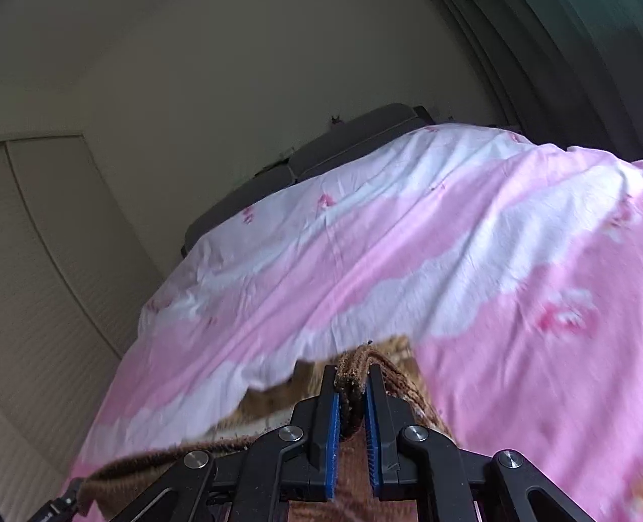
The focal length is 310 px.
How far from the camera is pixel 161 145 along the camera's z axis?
2085 mm

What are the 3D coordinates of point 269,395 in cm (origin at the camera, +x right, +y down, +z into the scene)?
(-7.8, 19.0, 41.2)

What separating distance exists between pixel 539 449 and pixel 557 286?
17.8cm

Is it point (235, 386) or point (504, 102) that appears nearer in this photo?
point (235, 386)

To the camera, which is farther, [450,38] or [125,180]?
[125,180]

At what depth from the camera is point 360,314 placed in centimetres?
41.8

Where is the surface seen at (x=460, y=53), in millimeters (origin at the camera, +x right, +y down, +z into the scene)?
(1005, -1634, 1829)

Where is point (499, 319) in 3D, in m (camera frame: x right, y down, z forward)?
(0.189, 0.060, 0.289)

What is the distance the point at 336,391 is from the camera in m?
0.101

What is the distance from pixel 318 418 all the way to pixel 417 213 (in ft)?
1.652

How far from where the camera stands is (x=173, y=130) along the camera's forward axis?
2.057m

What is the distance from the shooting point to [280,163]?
2005mm

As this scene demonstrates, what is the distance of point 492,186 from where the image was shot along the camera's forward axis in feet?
1.530

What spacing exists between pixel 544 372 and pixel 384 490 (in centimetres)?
24.5

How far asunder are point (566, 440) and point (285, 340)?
0.398 meters

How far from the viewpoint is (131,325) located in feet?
5.884

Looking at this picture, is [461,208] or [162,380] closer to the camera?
[461,208]

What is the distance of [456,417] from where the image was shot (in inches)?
9.66

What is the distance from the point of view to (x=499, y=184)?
447 mm

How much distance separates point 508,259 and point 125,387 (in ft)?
3.126

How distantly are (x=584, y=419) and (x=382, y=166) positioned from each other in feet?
2.357

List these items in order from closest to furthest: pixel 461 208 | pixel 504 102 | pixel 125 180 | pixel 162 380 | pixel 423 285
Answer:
pixel 423 285 < pixel 461 208 < pixel 162 380 < pixel 504 102 < pixel 125 180

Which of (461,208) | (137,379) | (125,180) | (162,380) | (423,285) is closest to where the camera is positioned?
(423,285)
